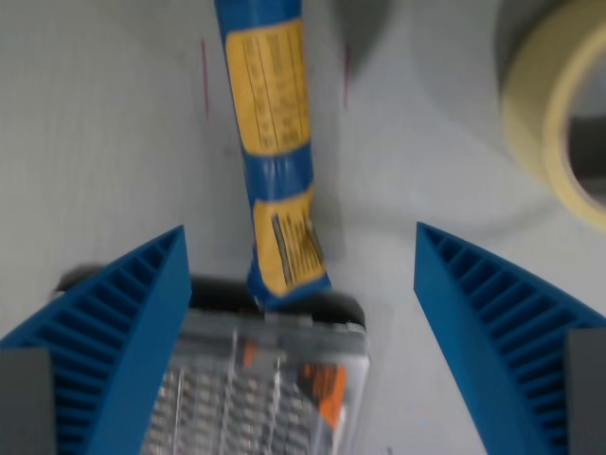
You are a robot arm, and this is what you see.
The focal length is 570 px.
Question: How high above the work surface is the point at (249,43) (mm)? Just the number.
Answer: 35

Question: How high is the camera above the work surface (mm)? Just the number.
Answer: 271

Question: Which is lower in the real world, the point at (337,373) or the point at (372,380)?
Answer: point at (372,380)

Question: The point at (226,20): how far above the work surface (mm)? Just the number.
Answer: 28

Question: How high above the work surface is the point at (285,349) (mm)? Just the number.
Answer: 19

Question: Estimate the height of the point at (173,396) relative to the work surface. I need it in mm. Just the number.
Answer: 19

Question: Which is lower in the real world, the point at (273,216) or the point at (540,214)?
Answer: point at (540,214)

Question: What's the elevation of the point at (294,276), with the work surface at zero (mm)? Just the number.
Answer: 29

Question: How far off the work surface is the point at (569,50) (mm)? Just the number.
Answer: 45

